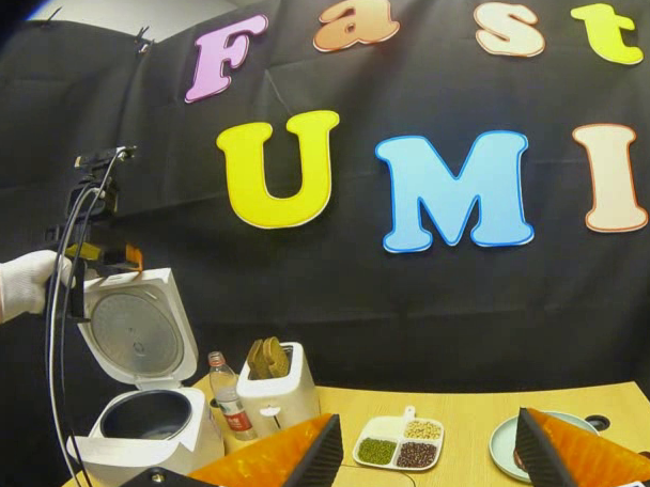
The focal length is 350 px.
Input: From where the camera is, is pixel 588,109 the more distant one compared to pixel 364,34? Write 1 for yes and 0 for no.
Output: 0
Input: Guess how far pixel 428,67 is from the lens.
Output: ~70.3 cm
Input: What depth would a depth sensor at the camera report for pixel 585,174?
Output: ~59.3 cm
Input: Distance from pixel 257,186 to pixel 466,304?
Output: ~59.7 cm
Input: Distance between pixel 428,67 and pixel 364,34 please
Output: ~21.3 cm
